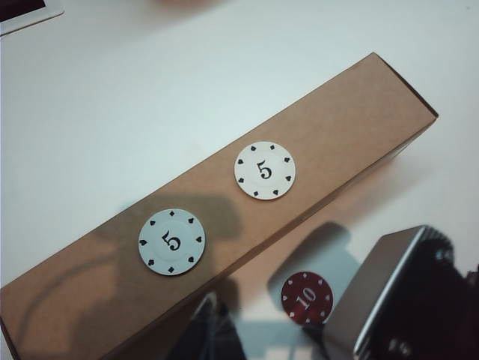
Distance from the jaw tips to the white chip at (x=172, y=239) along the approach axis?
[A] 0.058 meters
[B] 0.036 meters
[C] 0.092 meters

C

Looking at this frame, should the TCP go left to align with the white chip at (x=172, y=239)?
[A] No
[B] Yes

B

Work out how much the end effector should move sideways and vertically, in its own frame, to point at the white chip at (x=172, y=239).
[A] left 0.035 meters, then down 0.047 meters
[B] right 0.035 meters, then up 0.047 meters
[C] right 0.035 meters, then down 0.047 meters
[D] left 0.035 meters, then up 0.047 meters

A

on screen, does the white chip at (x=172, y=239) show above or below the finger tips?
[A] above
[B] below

A

